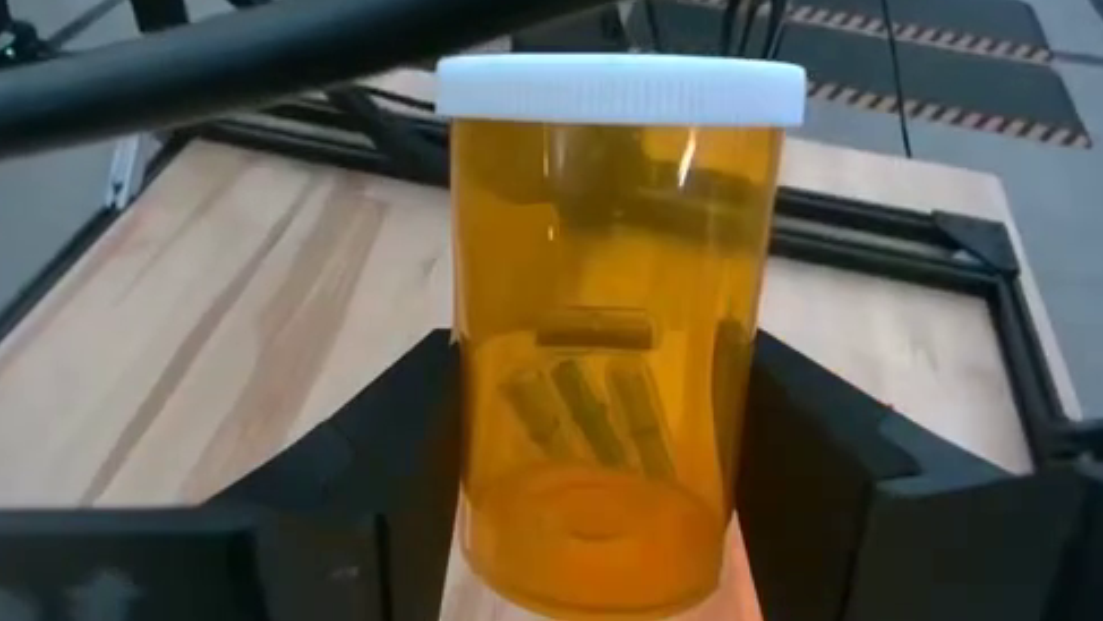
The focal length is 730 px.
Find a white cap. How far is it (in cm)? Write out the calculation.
Position in the image: (544, 87)
Opposite edges: (437, 85), (804, 93)
Apparent size = √((804 - 437)² + (93 - 85)²) = 367 px
Real size ≈ 4.2 cm
Depth = focal length × real size / apparent size = 730 × 4.2 / 367 = 8.4 cm
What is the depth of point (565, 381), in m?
0.087
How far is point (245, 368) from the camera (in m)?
0.527
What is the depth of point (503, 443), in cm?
9.1
